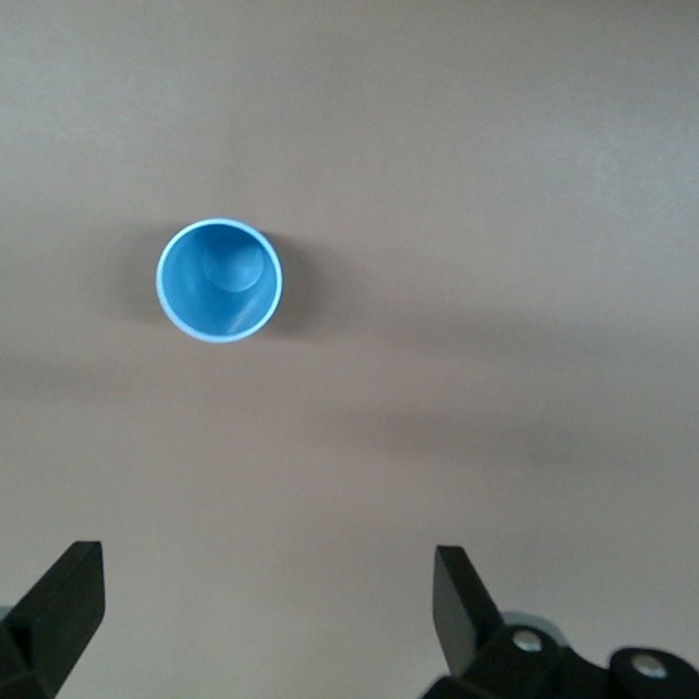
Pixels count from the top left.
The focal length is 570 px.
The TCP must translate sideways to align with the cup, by 6.0 centimetres to the left.
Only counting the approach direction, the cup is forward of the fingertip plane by 31.1 centimetres.
